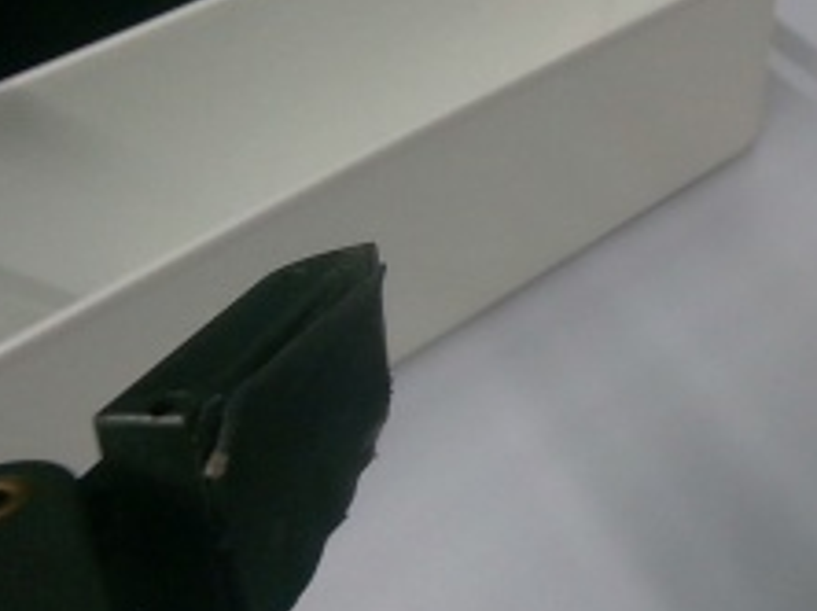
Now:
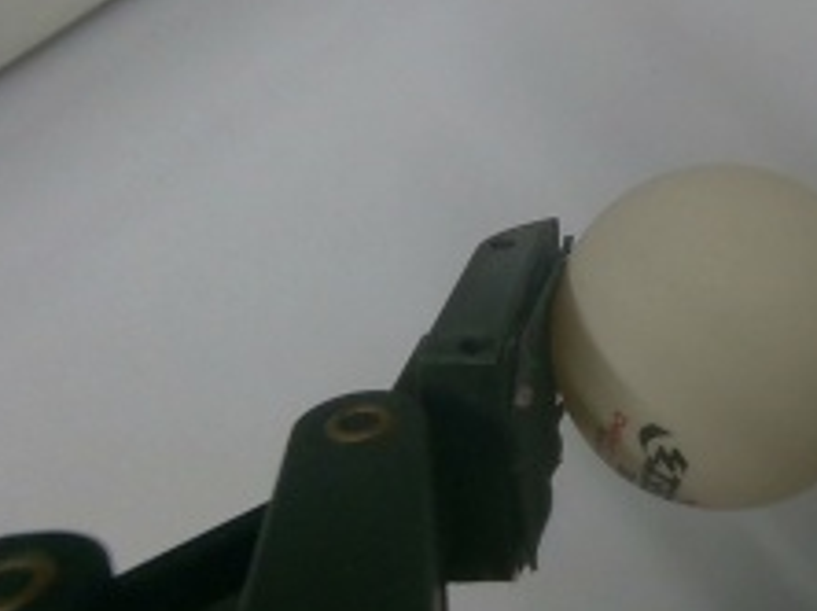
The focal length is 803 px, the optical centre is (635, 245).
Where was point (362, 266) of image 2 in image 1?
[654, 592]
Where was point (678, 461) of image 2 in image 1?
out of view
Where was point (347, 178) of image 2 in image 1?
[642, 509]
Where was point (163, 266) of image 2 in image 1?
[491, 568]
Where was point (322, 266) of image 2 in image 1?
[621, 587]
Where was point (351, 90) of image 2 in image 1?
[644, 428]
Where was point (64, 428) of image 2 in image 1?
out of view
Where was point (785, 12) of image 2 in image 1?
out of view
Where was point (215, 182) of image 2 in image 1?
[534, 497]
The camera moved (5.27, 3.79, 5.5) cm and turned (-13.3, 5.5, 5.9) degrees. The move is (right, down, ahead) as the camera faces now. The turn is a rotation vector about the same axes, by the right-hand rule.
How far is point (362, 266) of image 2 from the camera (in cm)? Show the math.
Match in image 1: (654, 592)
Lens distortion: small
Without the rotation = (654, 592) rotated by (13.3, -5.5, -5.9) degrees = (602, 388)
Disparity in x = 602 − 362 = 240 px
Pixels from centre = 602 − 635 = -33 px
Depth = (focal length × move right − pixels from centre × move ahead) / disparity = (803 × 5.27 − (-33) × 5.5) / 240 = (4231.81 − (-181.5)) / 240 = 4413.31 / 240 = 18.4 cm
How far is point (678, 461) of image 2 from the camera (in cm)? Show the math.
Match in image 1: out of view, so can't triangulate
Depth ≈ 8.4 cm
